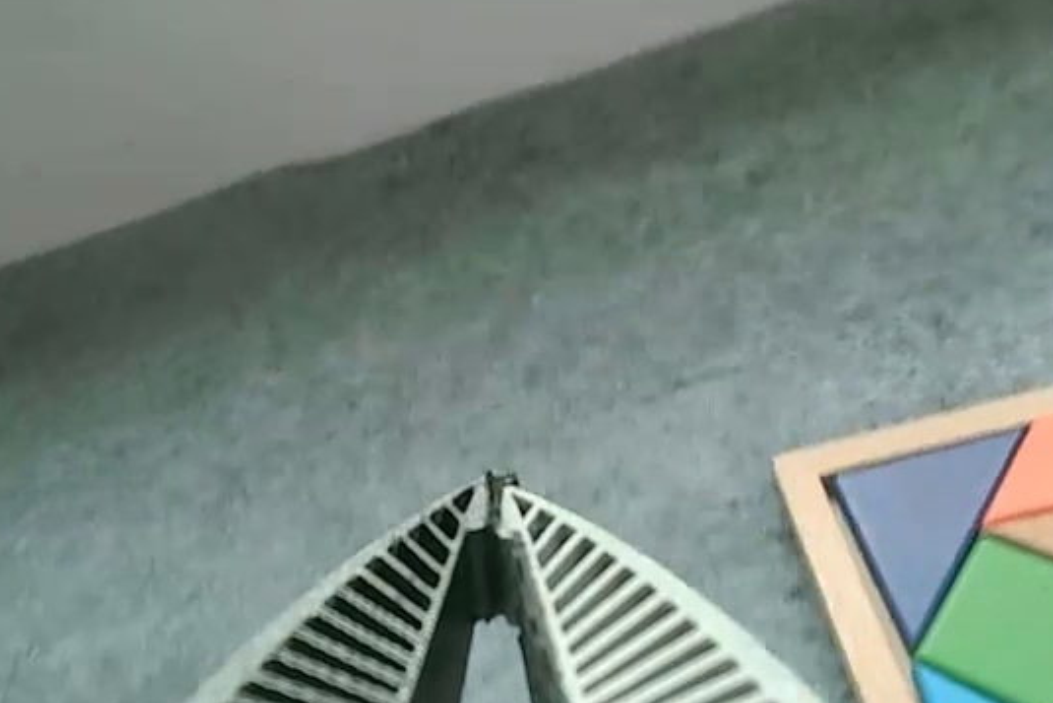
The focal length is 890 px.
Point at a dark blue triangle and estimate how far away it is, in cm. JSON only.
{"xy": [914, 509], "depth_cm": 20.8}
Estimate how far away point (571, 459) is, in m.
0.261
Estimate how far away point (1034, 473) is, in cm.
20.6
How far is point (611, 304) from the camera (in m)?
0.307
